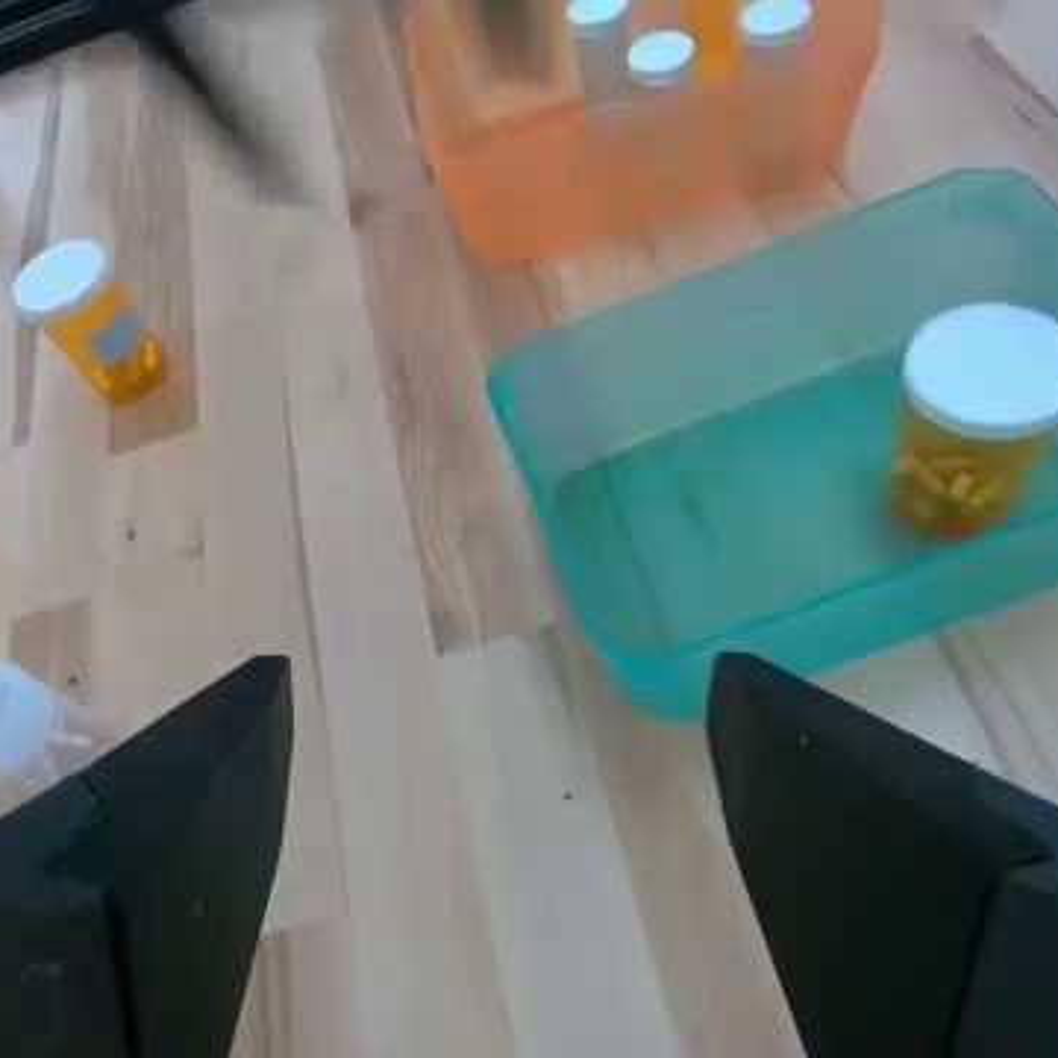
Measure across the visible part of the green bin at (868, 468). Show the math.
Physical span ≈ 13.4 cm
Opposite edges: (812, 230), (966, 618)
Span in the image = sqrt((966 - 812)^2 + (618 - 230)^2) = 417 px
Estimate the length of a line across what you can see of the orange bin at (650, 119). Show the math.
Physical span ≈ 18.4 cm
Opposite edges: (418, 132), (850, 132)
Span in the image = 850 - 418 = 432 px
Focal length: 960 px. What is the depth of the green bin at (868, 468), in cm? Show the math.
Distance from the camera = focal length * physical span / span in the image = 960 * 13.4 / 417 = 30.8 cm
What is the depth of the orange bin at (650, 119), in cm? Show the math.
Distance from the camera = focal length * physical span / span in the image = 960 * 18.4 / 432 = 40.9 cm
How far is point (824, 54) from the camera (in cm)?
36.9
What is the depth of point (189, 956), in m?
0.075
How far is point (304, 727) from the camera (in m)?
0.342
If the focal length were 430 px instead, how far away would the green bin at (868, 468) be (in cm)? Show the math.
Distance from the camera = focal length * physical span / span in the image = 430 * 13.4 / 417 = 13.8 cm
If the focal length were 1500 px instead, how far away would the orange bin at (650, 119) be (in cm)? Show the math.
Distance from the camera = focal length * physical span / span in the image = 1500 * 18.4 / 432 = 63.9 cm
